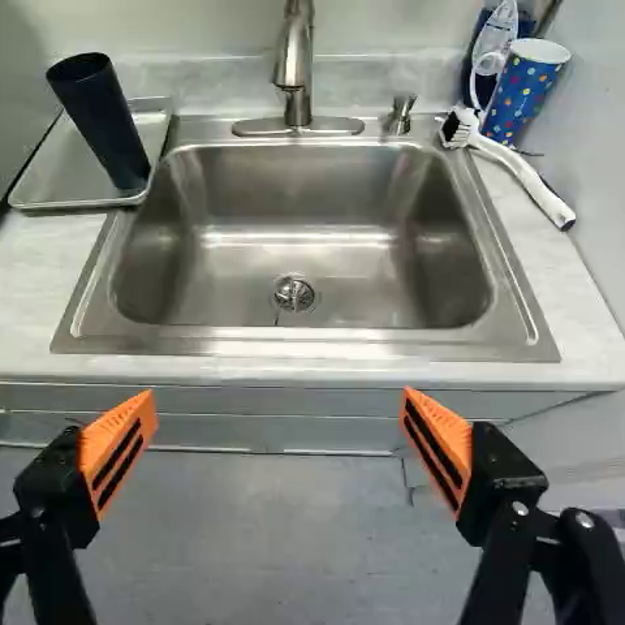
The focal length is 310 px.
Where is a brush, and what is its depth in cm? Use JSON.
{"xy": [461, 126], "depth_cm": 52.6}
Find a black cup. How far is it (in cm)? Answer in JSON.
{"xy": [85, 81], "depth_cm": 38.9}
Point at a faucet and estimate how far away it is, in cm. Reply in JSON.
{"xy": [293, 55], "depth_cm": 35.6}
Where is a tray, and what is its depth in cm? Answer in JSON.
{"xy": [64, 176], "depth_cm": 56.4}
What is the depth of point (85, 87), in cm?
39.5
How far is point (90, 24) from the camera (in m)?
0.563
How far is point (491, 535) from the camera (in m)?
0.095
